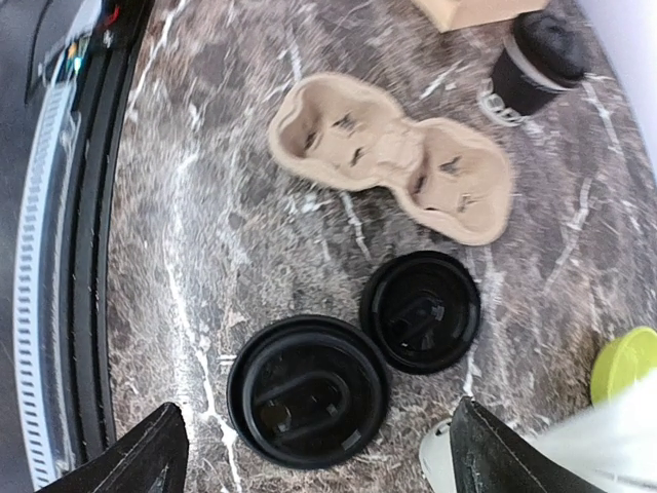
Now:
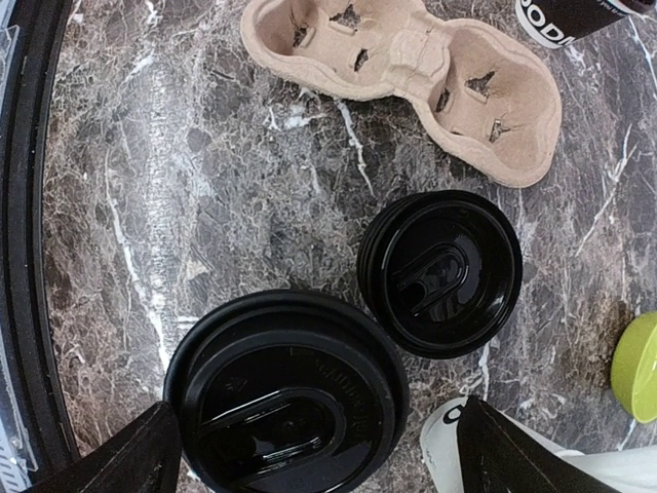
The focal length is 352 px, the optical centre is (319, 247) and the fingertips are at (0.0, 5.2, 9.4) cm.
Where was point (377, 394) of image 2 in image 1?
[369, 378]
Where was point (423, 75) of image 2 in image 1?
[401, 168]
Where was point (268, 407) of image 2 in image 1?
[298, 386]
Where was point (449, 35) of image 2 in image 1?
[421, 133]
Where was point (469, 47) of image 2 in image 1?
[438, 140]
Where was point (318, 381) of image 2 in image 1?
[328, 366]
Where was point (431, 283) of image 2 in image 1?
[413, 321]
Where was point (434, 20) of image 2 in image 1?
[409, 122]
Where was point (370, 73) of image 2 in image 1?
[362, 168]
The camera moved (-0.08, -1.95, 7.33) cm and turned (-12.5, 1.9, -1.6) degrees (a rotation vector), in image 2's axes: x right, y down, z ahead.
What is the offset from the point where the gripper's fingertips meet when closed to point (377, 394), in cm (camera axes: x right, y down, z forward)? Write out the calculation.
Match in image 1: (369, 378)
Lens distortion: small
With the camera's turn undone = (369, 378) rotated by (12.5, -1.9, 1.6) degrees = (352, 297)
Disparity in y = 297 - 394 = -97 px
Pixels from centre = 297 - 247 = 50 px
Depth = (focal length · move down - pixels from centre · move ahead) / disparity = (352 · (-1.95) - 50 · 7.33) / (-97) = (-686.4 - 366.5) / (-97) = -1052.9 / (-97) = 10.9 cm
Right of the camera ≈ 1.9 cm
Down from the camera ≈ 4.9 cm
Offset = (right, down, depth) - fingertips = (1.9, 4.9, 10.9) - (0.0, 5.2, 9.4) = (1.9, -0.3, 1.5) cm
Would the fingertips close on that exact spot? maybe
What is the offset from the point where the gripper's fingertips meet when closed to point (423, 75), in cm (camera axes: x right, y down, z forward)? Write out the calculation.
Match in image 1: (401, 168)
Lens distortion: too large to triangulate
Depth ≈ 18.5 cm
Right of the camera ≈ 6.2 cm
Down from the camera ≈ -10.1 cm
Offset = (right, down, depth) - fingertips = (6.2, -10.1, 18.5) - (0.0, 5.2, 9.4) = (6.2, -15.3, 9.1) cm
Would the fingertips close on that exact spot? no
